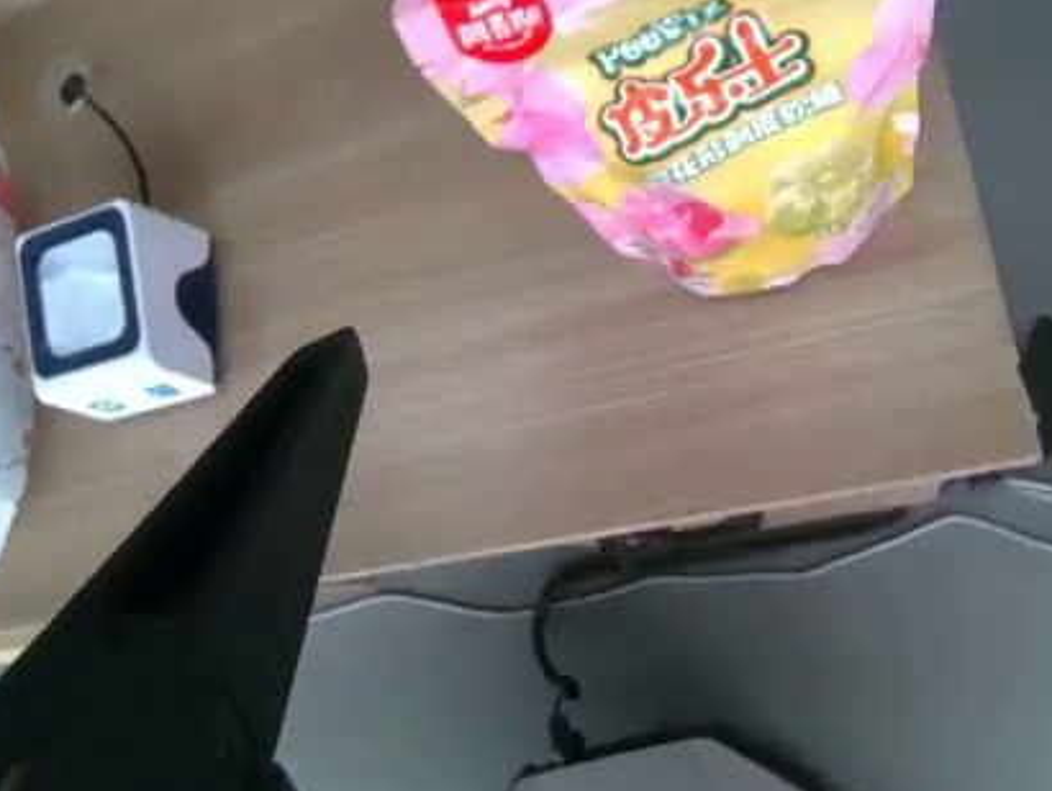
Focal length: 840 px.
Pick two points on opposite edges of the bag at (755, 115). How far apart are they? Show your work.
True size ≈ 17.9 cm
Edges: (465, 115), (917, 115)
Size in the image = 917 − 465 = 452 px
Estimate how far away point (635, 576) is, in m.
1.165
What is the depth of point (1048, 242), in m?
1.077
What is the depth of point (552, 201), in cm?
46.6
